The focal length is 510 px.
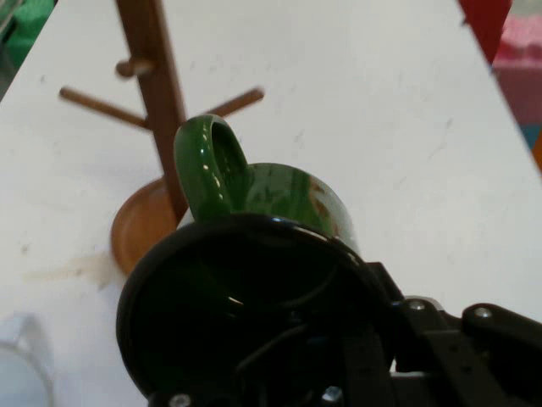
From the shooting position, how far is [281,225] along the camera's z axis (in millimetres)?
142

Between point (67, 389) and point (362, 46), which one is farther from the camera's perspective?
point (362, 46)

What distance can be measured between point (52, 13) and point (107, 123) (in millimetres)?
288

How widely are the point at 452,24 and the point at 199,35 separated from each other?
1.130 ft

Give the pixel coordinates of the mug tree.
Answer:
(157, 102)

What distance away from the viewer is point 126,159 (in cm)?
54.9

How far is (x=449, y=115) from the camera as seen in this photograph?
1.868ft

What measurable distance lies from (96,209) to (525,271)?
392 mm

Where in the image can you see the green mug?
(254,280)

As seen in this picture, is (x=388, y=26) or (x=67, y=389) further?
(x=388, y=26)

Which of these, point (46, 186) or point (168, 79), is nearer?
point (168, 79)

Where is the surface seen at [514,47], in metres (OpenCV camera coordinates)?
(0.479, -0.308, 1.019)

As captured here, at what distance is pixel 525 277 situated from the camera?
0.43 m

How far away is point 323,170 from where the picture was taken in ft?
1.72

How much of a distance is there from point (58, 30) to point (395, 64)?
470 millimetres

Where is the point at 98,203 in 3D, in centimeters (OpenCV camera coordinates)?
(-17.0, 0.0, 50.8)

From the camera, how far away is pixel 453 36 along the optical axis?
67.8 cm

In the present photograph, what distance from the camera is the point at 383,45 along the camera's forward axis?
0.67 meters

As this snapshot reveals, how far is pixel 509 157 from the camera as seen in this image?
1.710 ft
